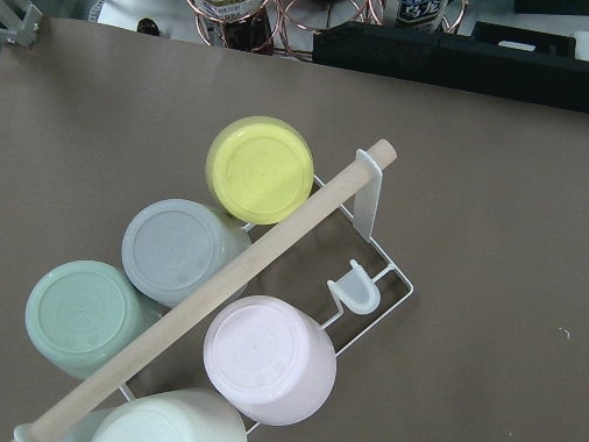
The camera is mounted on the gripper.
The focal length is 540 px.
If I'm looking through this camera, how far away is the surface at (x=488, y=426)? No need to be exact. 16 in
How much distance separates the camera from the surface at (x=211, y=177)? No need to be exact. 12 in
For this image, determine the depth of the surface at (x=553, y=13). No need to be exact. 24 in
